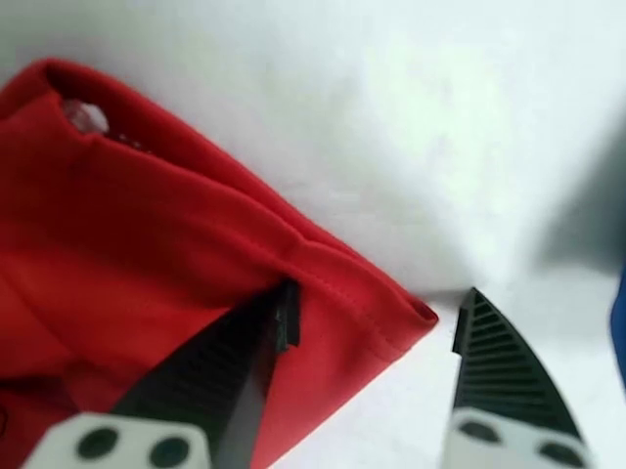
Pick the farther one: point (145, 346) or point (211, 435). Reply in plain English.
Of point (145, 346) and point (211, 435), the one farther from the camera is point (145, 346).
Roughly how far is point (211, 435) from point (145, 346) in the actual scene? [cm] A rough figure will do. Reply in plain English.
Point (145, 346) lies at a distance from point (211, 435) of about 6 centimeters.
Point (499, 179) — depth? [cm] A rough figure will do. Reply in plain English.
Relative to the camera, point (499, 179) sits at a depth of 9 centimeters.
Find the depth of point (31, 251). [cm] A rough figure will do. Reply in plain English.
The estimated depth of point (31, 251) from the camera is 10 centimeters.
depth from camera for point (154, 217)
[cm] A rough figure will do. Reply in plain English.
Looking through the camera, point (154, 217) is about 9 centimeters away.
